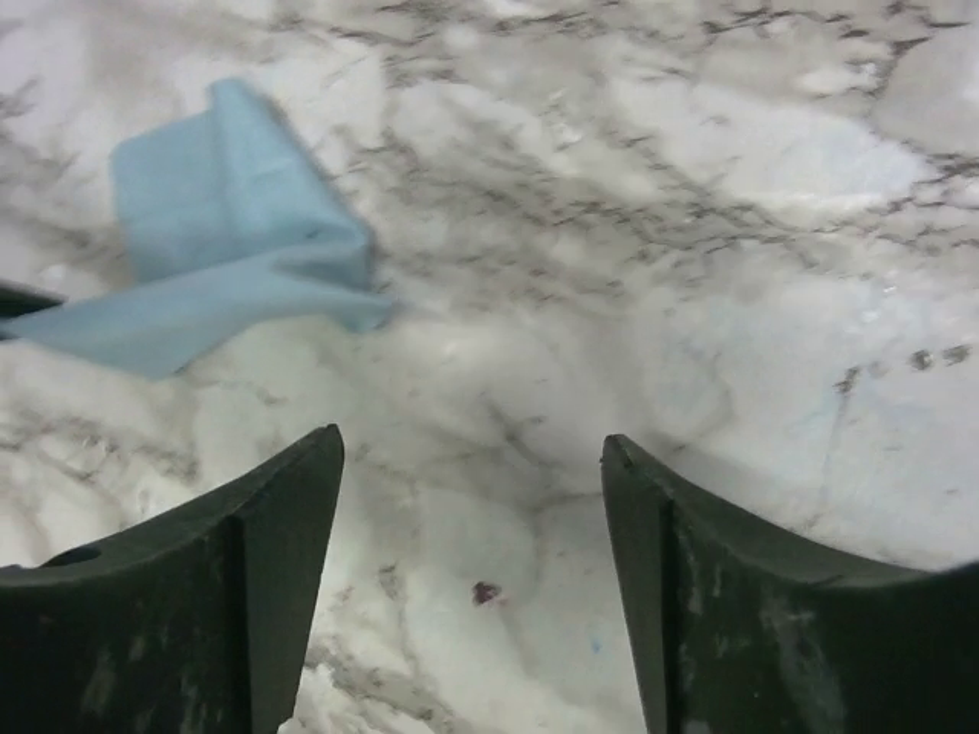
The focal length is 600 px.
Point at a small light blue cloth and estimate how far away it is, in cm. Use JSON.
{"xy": [242, 240], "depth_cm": 20.0}
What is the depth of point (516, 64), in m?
0.163
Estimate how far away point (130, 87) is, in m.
0.206
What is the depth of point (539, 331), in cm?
17.2
